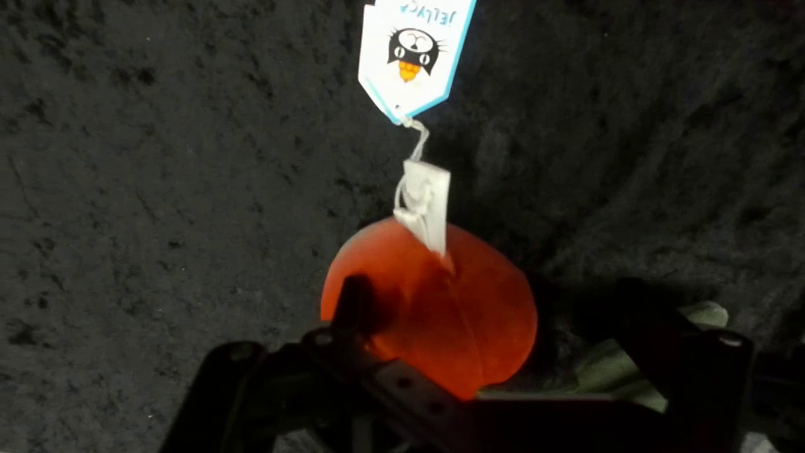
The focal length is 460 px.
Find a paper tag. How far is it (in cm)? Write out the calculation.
Pixel: (415, 29)
Edge pixels: (360, 54), (457, 64)
Apparent size = sqrt((457 - 360)^2 + (64 - 54)^2) = 98 px
Real size ≈ 3.7 cm
Depth = focal length * real size / apparent size = 460 * 3.7 / 98 = 17.4 cm
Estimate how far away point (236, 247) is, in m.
0.219
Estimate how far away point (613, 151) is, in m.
0.188
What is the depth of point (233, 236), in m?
0.216
